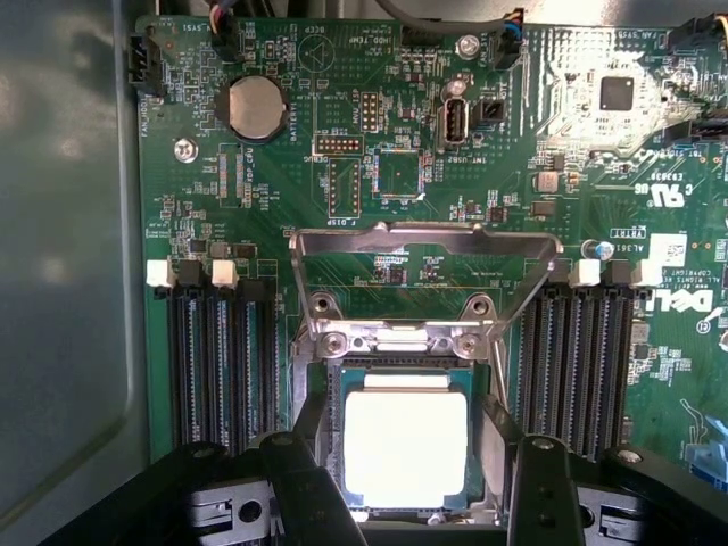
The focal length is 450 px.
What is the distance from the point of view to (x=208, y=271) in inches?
6.07

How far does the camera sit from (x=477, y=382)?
0.159 metres

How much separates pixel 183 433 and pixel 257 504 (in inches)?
2.78

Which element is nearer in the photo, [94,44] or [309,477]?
[309,477]

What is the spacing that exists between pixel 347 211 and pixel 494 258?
54 mm

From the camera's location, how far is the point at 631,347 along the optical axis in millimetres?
161

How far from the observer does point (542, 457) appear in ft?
0.320

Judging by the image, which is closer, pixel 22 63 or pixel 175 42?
pixel 22 63

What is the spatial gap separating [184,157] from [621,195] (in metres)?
0.151

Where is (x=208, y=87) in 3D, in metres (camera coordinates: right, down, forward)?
(-0.052, -0.064, 0.149)

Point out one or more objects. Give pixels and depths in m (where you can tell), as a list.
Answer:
- silver cpu cover (427, 241)
- green motherboard (398, 171): 0.153 m

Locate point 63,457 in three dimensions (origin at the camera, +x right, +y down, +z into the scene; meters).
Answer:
(-0.081, 0.049, 0.120)

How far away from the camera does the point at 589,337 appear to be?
6.12 inches

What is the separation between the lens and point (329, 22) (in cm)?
14.7

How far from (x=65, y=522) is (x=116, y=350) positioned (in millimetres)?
49

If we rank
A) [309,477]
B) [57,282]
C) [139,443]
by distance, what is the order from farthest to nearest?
[139,443] → [57,282] → [309,477]

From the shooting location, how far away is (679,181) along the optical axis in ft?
0.505

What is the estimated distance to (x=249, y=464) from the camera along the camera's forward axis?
10.3 cm
